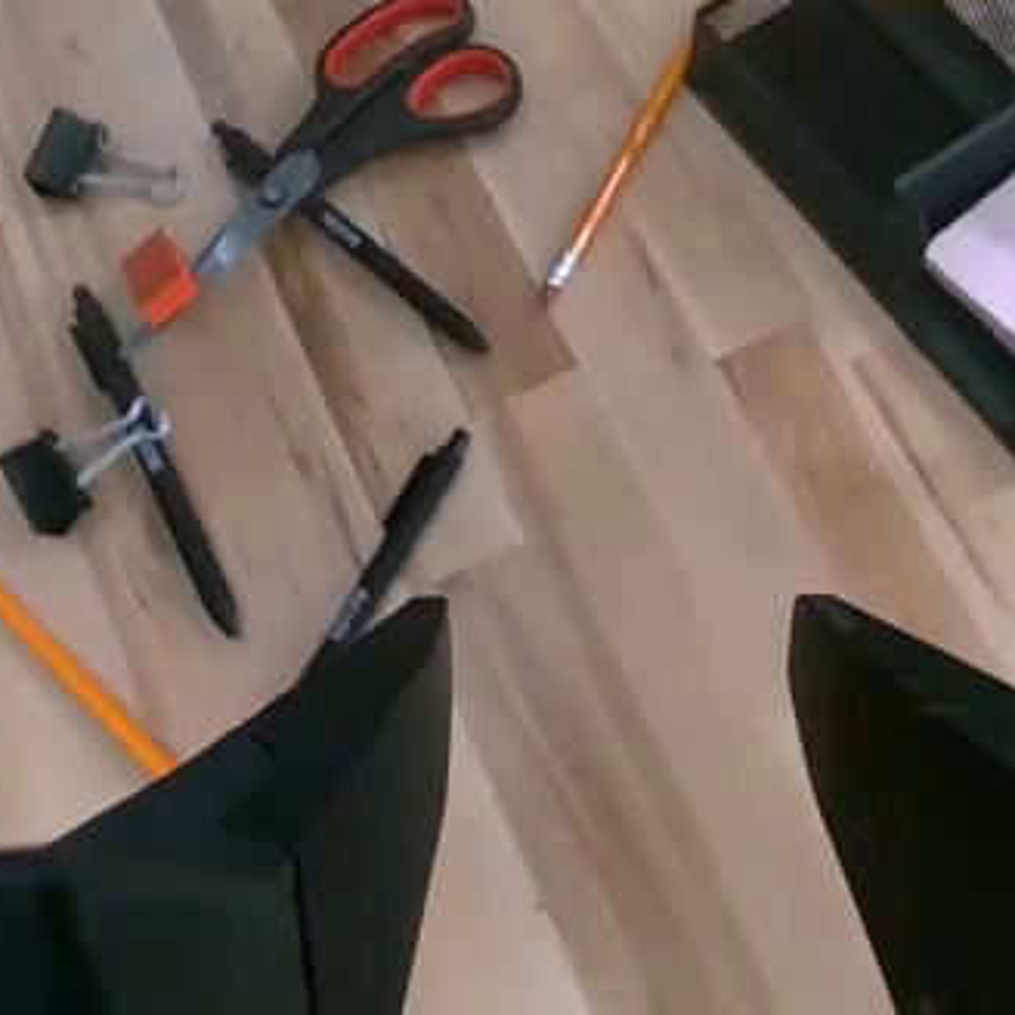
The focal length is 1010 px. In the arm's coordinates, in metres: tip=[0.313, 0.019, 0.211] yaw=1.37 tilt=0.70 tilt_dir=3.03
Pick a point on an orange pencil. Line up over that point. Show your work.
Orange pencil: at (29, 629)
Spot straight below the gripper: (626, 752)
Gap right in the picture ≈ -0.195 m
Gap up in the picture ≈ 0.037 m
Picture right, in the arm's axes = (cos(yaw), sin(yaw)) = (cos(1.37), sin(1.37)) = (0.199, 0.980)
Picture up, in the arm's axes = (-sin(yaw), cos(yaw)) = (-0.980, 0.199)
Move = gap right × picture right + gap up × picture up = -0.195 × (0.199, 0.980) + 0.037 × (-0.980, 0.199) = (-0.075, -0.184) m
Goal = tip + move = (0.313, 0.019) + (-0.075, -0.184) = (0.238, -0.165) m
Length of the move = √((-0.075)² + (-0.184)²) = 0.199 m
Lined up before moving (within 0.02 m)? 0.199 ≥ 0.02, so no
